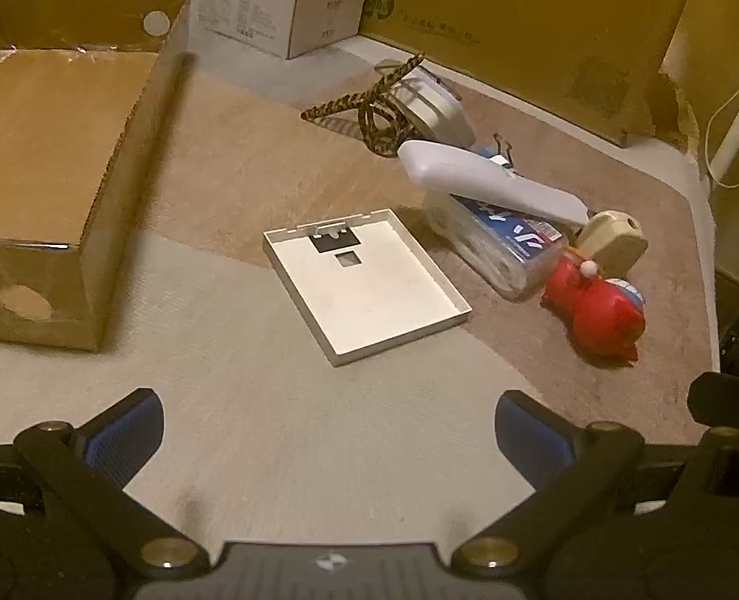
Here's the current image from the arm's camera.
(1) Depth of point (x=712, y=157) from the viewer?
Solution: Roughly 86.9cm.
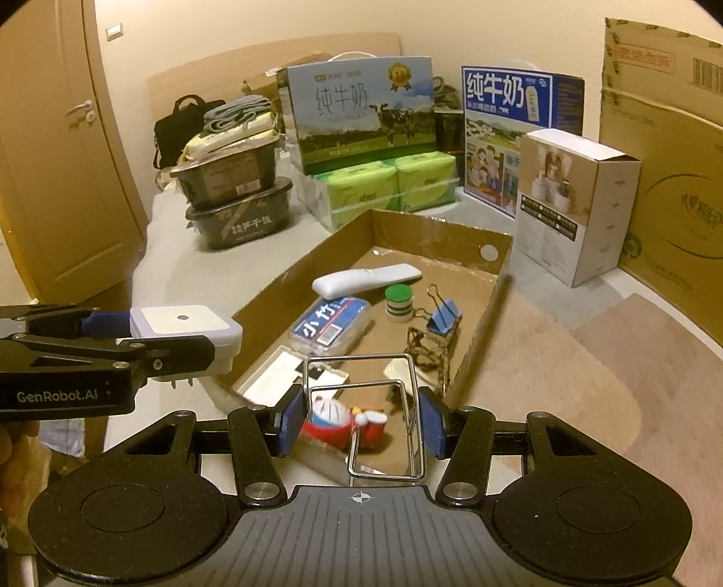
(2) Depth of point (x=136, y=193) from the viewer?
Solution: Roughly 132.6cm.
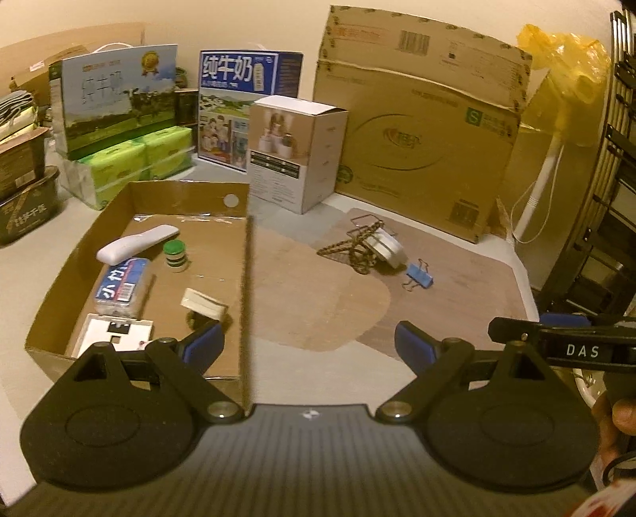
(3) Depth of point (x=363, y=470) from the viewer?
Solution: Roughly 4.2cm.
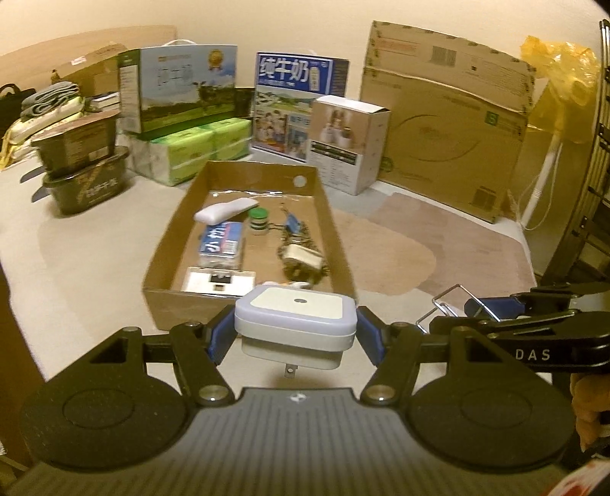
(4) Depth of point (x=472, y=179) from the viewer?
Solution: Roughly 53.7cm.
